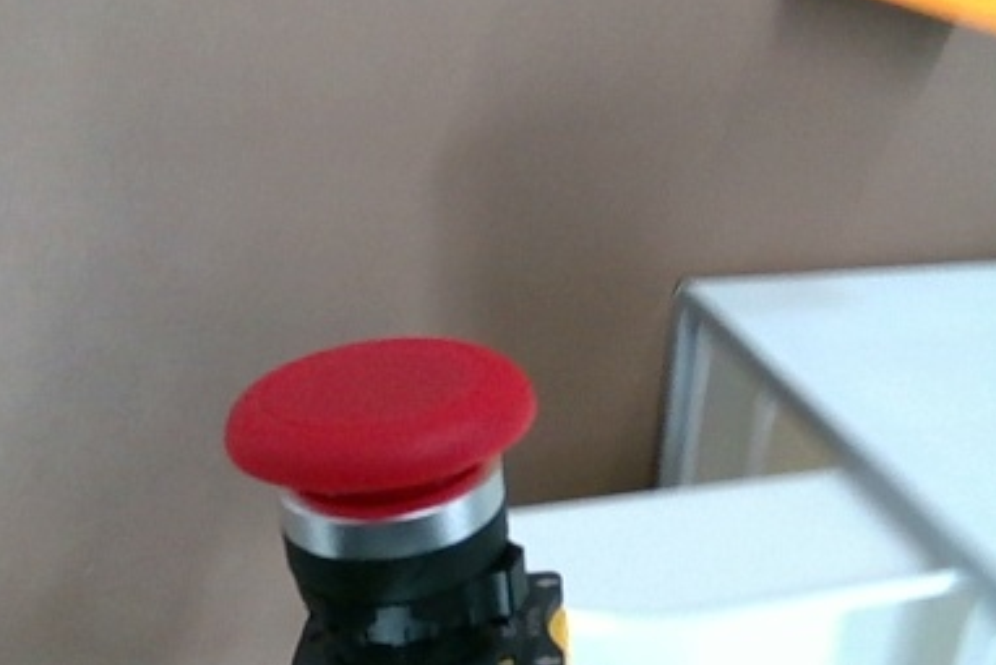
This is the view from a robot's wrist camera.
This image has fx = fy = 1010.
Operator: how wide is the red mushroom-capped push button, more than 2 cm?
Robot: Yes
